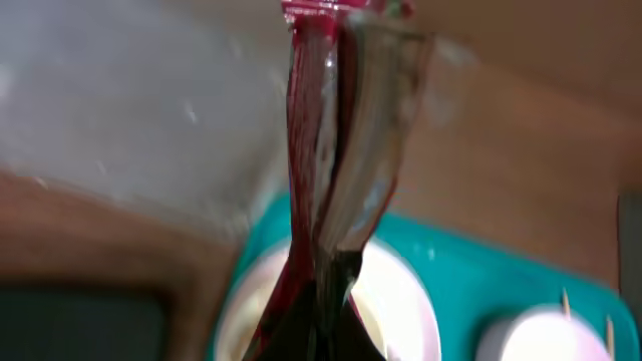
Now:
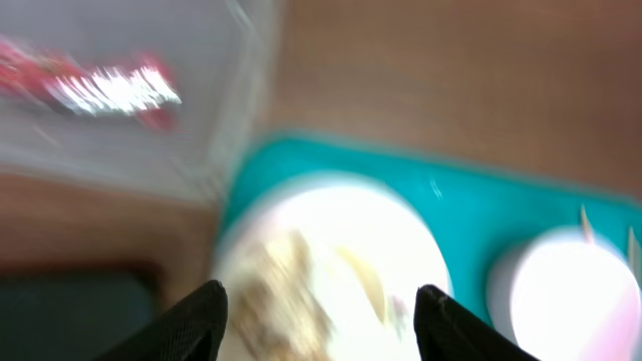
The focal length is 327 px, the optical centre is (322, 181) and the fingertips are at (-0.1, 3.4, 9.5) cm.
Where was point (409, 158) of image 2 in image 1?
[413, 223]
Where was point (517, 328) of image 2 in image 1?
out of view
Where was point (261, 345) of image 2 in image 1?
out of view
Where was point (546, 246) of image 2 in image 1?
[531, 321]
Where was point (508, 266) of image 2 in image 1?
[496, 337]
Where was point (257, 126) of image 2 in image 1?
[284, 180]
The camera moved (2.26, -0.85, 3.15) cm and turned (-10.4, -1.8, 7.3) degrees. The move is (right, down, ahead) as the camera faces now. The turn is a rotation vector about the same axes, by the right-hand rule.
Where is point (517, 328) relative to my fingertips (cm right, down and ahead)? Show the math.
Match in image 1: out of view, so can't triangulate
Estimated depth ≈ 24.5 cm
Right of the camera ≈ 14.8 cm
Down from the camera ≈ 11.2 cm
Offset = (right, down, depth) − fingertips = (14.8, 11.2, 24.5) − (-0.1, 3.4, 9.5) = (14.9, 7.8, 15.0) cm
If I closed now, would that point be between the fingertips? no
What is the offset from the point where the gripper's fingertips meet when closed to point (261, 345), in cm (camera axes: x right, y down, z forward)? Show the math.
Match in image 1: out of view, so can't triangulate
Estimated depth ≈ 21.1 cm
Right of the camera = (x − centre x) × depth / focal length = (261 − 322) × 21.1 / 327 = -3.9 cm
Down from the camera = (y − centre y) × depth / focal length = (345 − 181) × 21.1 / 327 = 10.6 cm
Offset = (right, down, depth) − fingertips = (-3.9, 10.6, 21.1) − (-0.1, 3.4, 9.5) = (-3.8, 7.2, 11.6) cm
If I closed now, would that point be between the fingertips? no
